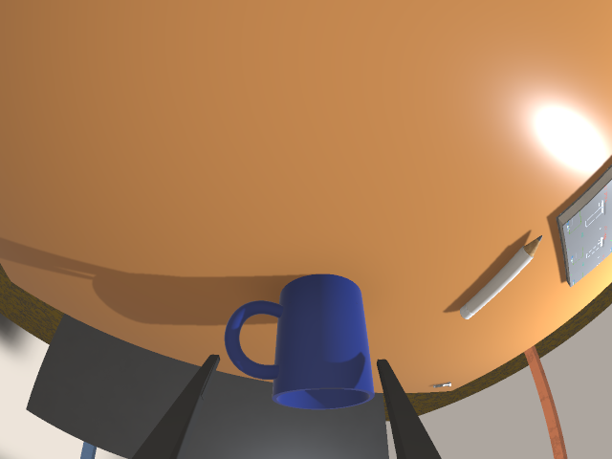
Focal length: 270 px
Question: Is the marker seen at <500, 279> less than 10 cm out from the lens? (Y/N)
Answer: N

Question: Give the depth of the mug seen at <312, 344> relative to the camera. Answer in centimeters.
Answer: 15.2 cm

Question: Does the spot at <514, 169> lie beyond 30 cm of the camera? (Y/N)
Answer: N

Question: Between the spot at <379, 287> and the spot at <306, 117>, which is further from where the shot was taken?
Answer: the spot at <379, 287>

